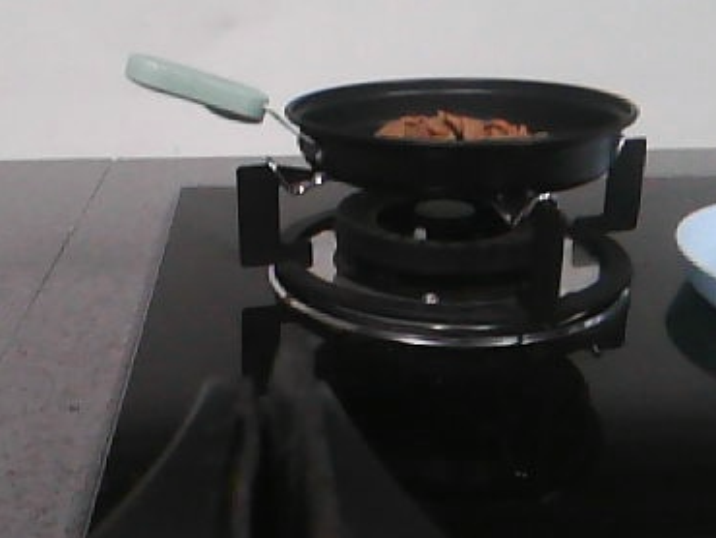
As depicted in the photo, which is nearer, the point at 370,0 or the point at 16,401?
the point at 16,401

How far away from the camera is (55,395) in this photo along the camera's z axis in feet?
1.233

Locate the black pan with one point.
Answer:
[463, 132]

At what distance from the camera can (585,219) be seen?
1.739 ft

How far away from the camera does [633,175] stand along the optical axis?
20.14 inches

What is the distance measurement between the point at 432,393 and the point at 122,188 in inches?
13.84

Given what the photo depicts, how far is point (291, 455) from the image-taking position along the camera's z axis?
0.346 ft

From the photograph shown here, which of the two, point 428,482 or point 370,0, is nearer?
point 428,482

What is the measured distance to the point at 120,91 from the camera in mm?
708

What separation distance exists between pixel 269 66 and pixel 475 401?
1.362ft

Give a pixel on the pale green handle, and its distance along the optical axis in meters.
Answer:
(194, 88), 0.401 meters

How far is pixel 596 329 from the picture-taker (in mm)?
432

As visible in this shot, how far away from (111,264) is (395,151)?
0.655 feet

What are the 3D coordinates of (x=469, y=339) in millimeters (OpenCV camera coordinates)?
(47, 30, 408)

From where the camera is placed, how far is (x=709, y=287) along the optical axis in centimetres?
44.5

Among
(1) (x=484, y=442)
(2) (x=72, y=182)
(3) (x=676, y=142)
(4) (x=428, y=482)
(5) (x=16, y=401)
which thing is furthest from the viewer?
(3) (x=676, y=142)

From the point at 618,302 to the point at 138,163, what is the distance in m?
0.403

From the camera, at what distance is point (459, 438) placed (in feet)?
1.135

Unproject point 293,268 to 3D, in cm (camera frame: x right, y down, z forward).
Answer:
(-3.1, 0.0, 45.8)
